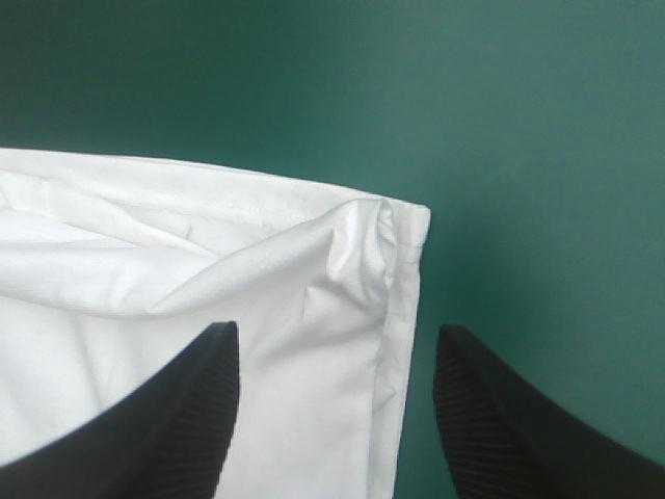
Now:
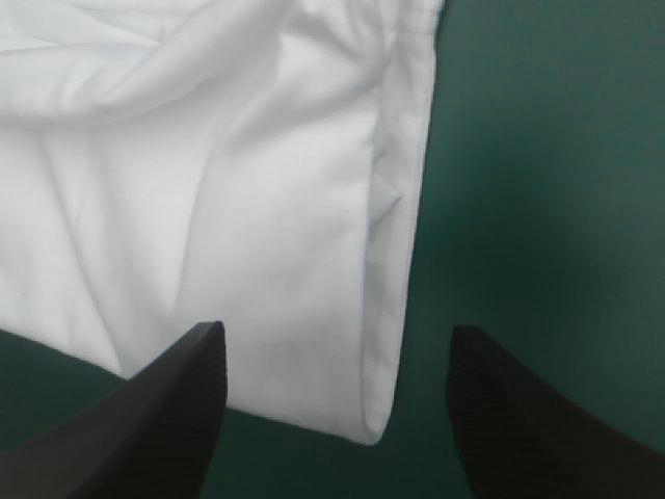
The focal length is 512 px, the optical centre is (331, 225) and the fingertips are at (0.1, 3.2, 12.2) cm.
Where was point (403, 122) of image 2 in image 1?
[394, 325]
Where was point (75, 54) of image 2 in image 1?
[122, 258]
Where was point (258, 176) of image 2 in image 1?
[282, 385]
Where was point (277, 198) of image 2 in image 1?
[300, 401]
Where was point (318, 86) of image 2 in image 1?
[338, 323]
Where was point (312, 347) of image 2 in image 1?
out of view
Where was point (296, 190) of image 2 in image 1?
[316, 397]
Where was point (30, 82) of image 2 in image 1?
[80, 279]
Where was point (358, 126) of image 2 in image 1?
[366, 350]
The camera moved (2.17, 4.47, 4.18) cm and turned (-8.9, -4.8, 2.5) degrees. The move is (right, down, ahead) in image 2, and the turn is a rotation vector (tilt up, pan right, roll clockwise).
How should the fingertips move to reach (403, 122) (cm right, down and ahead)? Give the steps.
Same point in image 1: (394, 325)
Lens distortion: small
Without the rotation = (394, 325) rotated by (8.9, 4.8, -2.5) degrees = (439, 241)
Shift in y = 241 - 122 = 119 px
Pixels from centre = 241 - 225 = 16 px
Depth = (focal length * move down - pixels from centre * move ahead) / shift = (512 * 4.47 - 16 * 4.18) / 119 = (2288.64 - 66.88) / 119 = 2221.76 / 119 = 18.7 cm
Right of the camera = (x - centre x) * depth / focal length = (403 - 331) * 18.7 / 512 = 2.6 cm
Down from the camera = (y - centre y) * depth / focal length = (122 - 225) * 18.7 / 512 = -3.8 cm
Offset = (right, down, depth) - fingertips = (2.6, -3.8, 18.7) - (0.1, 3.2, 12.2) = (2.5, -7.0, 6.5) cm
Would closing now pinch that exact spot? no
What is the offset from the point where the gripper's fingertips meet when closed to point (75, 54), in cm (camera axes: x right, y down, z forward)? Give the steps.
Same point in image 1: (122, 258)
Lens distortion: small
Without the rotation = (122, 258) rotated by (8.9, 4.8, -2.5) degrees = (170, 186)
Shift in y = 186 - 54 = 132 px
Pixels from centre = 186 - 225 = -39 px
Depth = (focal length * move down - pixels from centre * move ahead) / shift = (512 * 4.47 - (-39) * 4.18) / 132 = (2288.64 - (-163.02)) / 132 = 2451.66 / 132 = 18.6 cm
Right of the camera ≈ -9.2 cm
Down from the camera ≈ -6.1 cm
Offset = (right, down, depth) - fingertips = (-9.2, -6.1, 18.6) - (0.1, 3.2, 12.2) = (-9.3, -9.3, 6.4) cm
Would closing now pinch that exact spot? no
